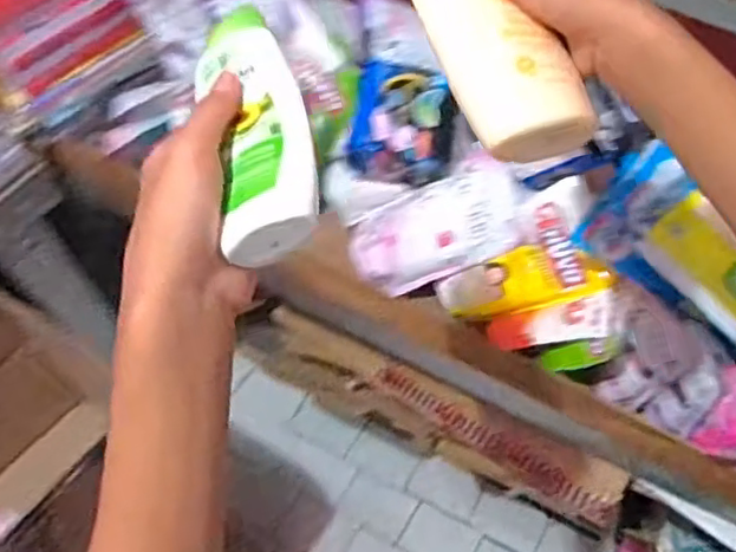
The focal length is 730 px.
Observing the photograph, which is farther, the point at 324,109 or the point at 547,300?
the point at 324,109

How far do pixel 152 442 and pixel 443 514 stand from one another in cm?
124.8

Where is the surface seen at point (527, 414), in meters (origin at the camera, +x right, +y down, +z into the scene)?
(0.199, 0.169, 0.884)

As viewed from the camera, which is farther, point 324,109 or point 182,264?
point 324,109

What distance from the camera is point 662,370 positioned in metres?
0.705

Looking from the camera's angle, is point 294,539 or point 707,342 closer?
point 707,342

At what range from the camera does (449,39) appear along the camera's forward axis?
369 millimetres

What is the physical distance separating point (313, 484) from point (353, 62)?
0.965 m

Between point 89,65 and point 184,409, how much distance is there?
31.62 inches

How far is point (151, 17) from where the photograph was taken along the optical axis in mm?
1030

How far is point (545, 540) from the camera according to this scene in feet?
4.764

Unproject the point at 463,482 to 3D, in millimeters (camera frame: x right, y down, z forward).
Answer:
(210, 430, 1544)

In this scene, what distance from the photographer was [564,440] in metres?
0.875

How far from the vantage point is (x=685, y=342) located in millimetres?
684

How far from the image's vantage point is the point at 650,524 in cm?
110.0

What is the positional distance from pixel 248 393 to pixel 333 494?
270 mm

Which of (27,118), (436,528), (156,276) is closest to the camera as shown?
(156,276)

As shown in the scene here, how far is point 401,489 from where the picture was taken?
155.3cm

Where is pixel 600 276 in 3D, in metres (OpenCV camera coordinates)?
(0.265, 0.001, 0.790)

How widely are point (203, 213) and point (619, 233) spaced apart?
499 mm

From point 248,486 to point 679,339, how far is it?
1061 mm

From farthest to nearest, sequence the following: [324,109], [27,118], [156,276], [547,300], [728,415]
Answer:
[27,118] > [324,109] > [547,300] > [728,415] > [156,276]

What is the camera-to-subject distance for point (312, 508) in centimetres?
155.1
